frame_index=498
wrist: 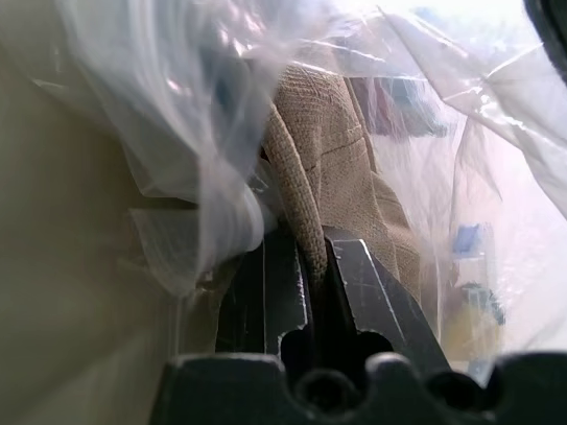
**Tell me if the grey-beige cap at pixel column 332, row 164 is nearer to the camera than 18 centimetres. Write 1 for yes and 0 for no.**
1

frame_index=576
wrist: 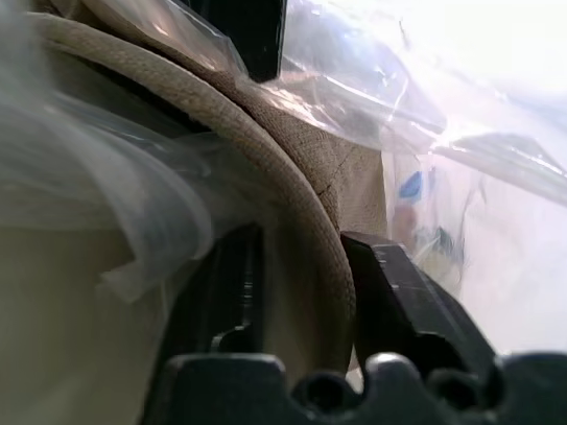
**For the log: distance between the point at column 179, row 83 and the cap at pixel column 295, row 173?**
2.8 centimetres

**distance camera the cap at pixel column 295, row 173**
8.1 centimetres

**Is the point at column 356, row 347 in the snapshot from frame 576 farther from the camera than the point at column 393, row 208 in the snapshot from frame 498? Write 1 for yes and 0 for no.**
0

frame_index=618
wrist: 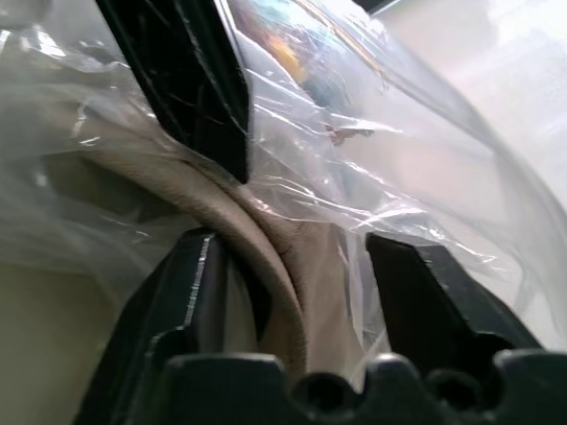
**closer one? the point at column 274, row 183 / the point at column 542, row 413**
the point at column 542, row 413

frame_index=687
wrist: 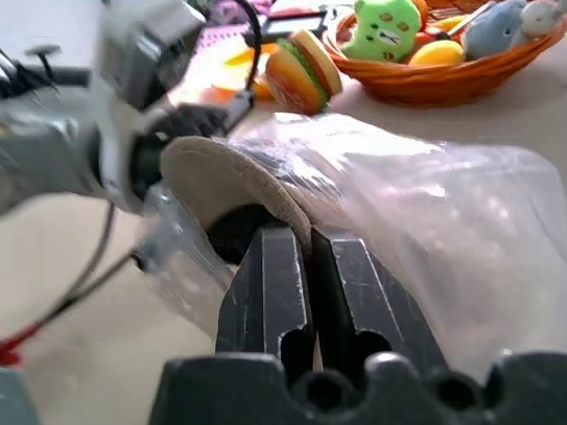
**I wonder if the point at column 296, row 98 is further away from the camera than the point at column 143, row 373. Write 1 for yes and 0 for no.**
1

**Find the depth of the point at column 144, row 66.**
20.1 centimetres

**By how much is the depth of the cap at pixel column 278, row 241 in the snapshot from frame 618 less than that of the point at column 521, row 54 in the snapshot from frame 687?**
30.8 centimetres

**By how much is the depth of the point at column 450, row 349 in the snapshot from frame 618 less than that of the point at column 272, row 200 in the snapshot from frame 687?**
3.6 centimetres

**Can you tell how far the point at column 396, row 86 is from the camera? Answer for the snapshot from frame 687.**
43.5 centimetres

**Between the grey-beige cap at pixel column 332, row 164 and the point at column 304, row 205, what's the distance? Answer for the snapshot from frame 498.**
4.1 centimetres

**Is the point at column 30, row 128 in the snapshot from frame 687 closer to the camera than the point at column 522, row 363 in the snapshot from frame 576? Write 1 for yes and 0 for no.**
0

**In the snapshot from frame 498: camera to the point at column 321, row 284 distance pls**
7.9 centimetres

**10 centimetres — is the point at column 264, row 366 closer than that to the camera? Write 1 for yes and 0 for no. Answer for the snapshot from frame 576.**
1

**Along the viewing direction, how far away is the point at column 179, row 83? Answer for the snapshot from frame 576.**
7.9 centimetres

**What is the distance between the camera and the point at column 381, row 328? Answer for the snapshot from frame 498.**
6.4 centimetres

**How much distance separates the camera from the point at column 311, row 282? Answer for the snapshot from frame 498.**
7.9 centimetres

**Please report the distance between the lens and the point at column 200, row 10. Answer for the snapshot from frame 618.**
8.4 centimetres

